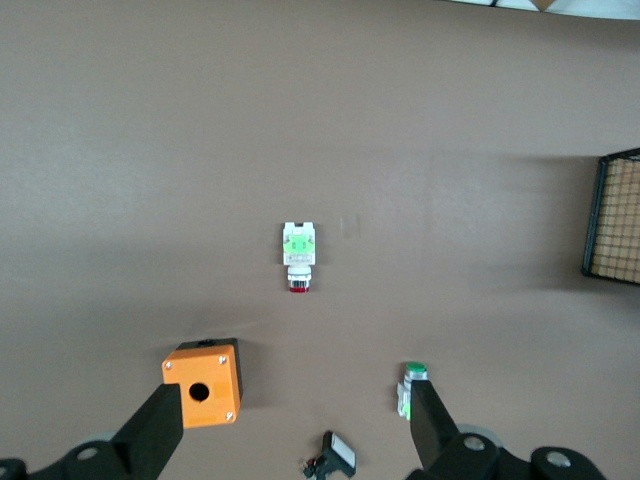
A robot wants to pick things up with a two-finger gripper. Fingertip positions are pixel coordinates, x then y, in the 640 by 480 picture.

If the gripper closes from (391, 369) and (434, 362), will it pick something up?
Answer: Yes

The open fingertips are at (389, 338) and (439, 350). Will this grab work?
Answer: No

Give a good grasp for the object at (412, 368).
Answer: [[412, 355], [413, 378]]

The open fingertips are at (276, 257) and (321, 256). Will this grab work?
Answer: Yes

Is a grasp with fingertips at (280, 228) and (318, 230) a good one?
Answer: Yes

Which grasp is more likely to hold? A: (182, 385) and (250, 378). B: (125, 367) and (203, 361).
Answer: A

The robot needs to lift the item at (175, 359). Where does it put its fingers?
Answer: [[183, 394], [248, 360]]

